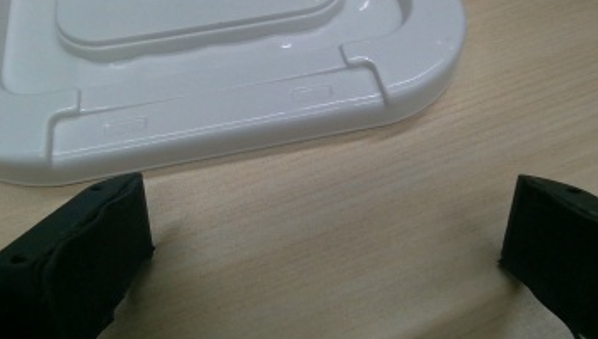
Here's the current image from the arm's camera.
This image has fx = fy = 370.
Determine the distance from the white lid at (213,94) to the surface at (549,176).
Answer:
0.101 metres
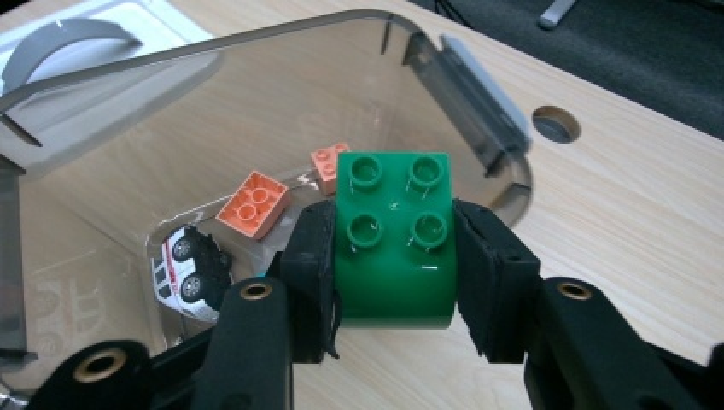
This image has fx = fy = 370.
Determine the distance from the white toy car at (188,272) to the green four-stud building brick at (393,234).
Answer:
0.176 metres
